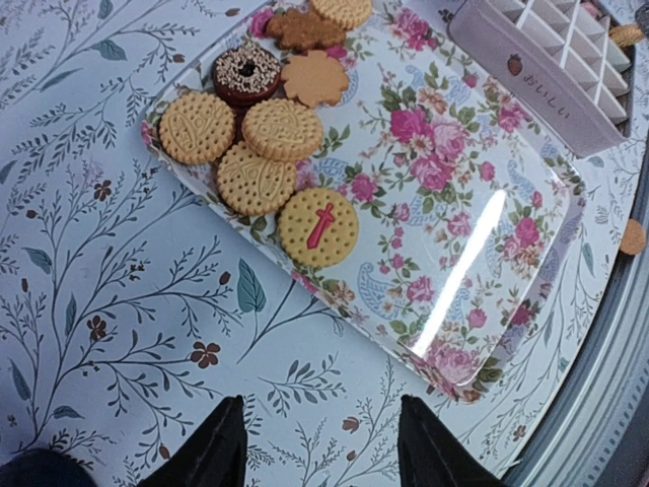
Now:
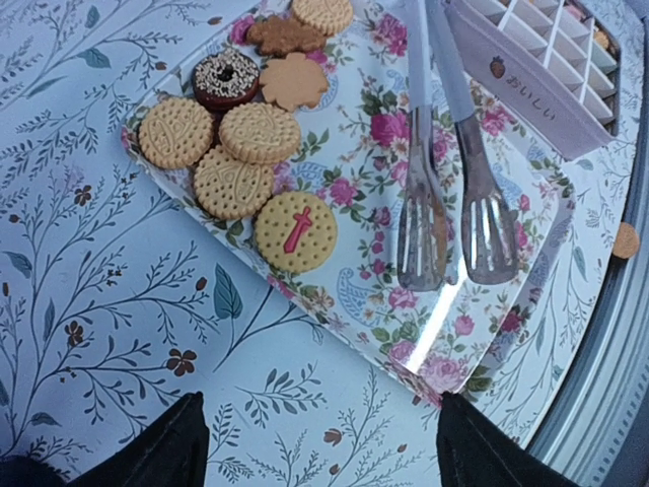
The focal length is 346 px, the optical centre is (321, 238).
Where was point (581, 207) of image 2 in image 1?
[591, 204]
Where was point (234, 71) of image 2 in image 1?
[256, 66]
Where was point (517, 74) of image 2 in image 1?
[534, 72]
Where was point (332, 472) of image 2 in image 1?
[349, 458]
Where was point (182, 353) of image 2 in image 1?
[206, 346]
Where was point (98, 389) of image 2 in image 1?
[122, 382]
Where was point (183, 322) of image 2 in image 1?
[206, 315]
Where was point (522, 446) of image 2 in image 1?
[528, 435]
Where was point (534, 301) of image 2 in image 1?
[544, 296]
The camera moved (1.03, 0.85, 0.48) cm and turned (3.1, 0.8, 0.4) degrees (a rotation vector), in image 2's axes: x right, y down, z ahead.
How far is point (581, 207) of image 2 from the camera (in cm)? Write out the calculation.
Same point in image 1: (591, 204)
Lens distortion: too large to triangulate
Estimated depth ≈ 25.5 cm
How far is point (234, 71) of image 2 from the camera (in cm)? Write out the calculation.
Same point in image 1: (256, 66)
Lens distortion: too large to triangulate
Estimated depth ≈ 20.0 cm
